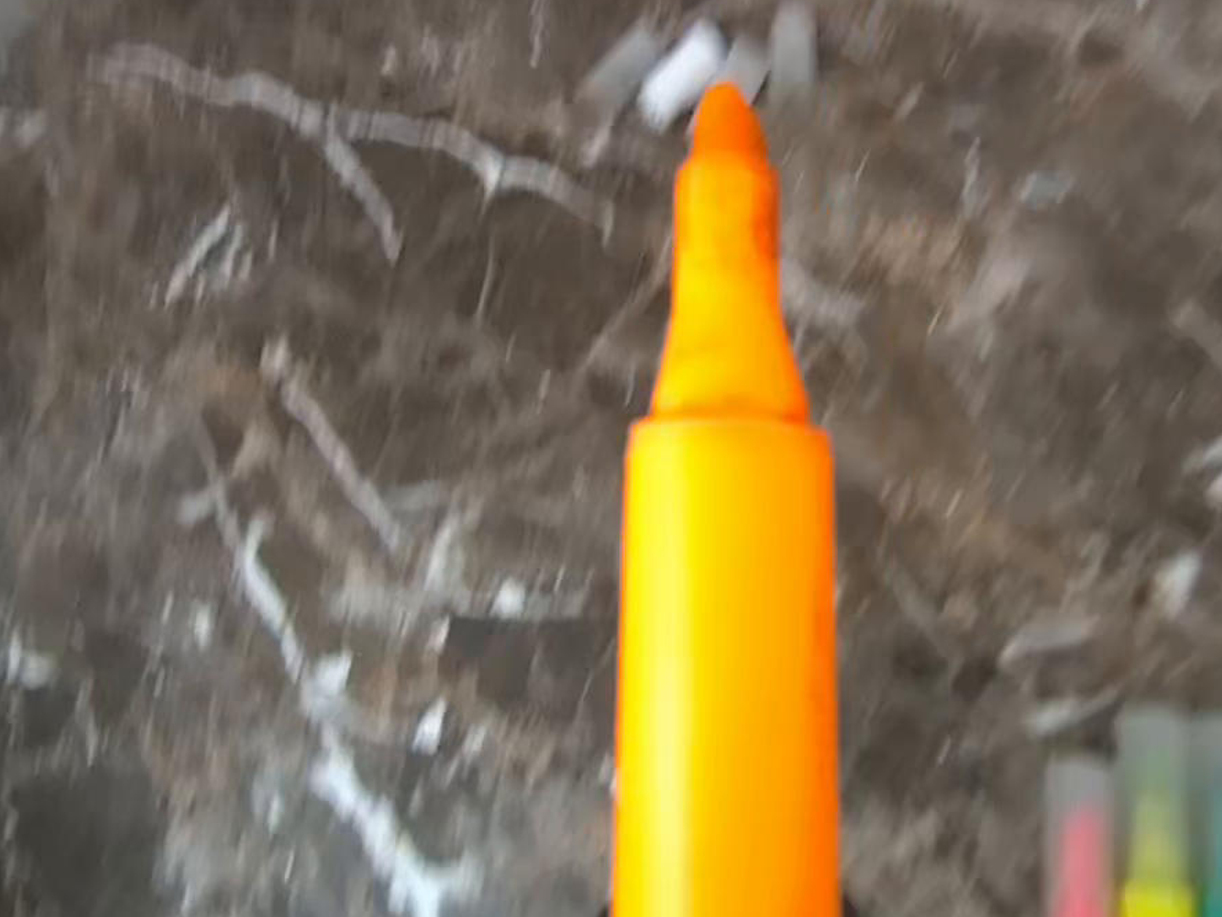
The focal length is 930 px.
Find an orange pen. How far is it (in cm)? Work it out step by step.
Position in the image: (720, 686)
Edges: (618, 669), (837, 669)
Size in pixels = 837 - 618 = 219 px
True size ≈ 1.5 cm
Distance = focal length · true size / size in pixels = 930 · 1.5 / 219 = 6.4 cm
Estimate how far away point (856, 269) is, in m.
0.295
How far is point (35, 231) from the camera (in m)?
0.406
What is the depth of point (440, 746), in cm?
26.3
